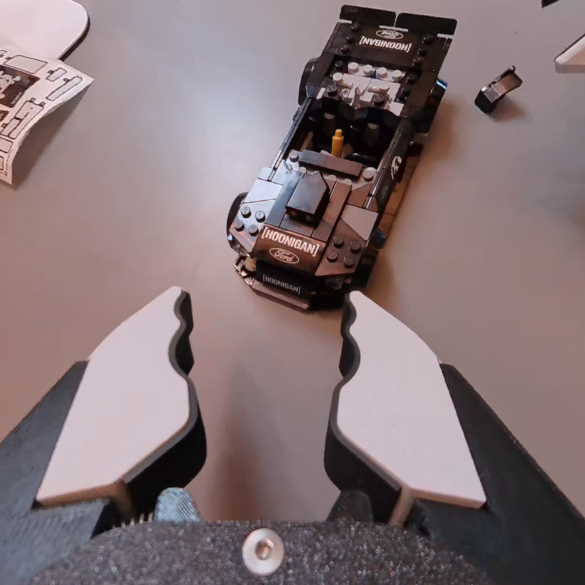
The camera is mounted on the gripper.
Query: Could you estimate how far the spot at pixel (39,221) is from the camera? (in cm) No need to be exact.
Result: It's about 22 centimeters away.
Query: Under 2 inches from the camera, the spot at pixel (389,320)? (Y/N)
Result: N
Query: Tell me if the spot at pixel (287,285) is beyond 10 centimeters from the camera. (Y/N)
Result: Y
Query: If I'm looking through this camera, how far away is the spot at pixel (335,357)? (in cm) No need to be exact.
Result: Estimated at 17 centimeters.
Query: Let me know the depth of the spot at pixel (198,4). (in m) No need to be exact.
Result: The depth is 0.28 meters.
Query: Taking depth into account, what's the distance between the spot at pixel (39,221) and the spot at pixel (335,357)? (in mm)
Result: About 210 millimeters, straight-line.
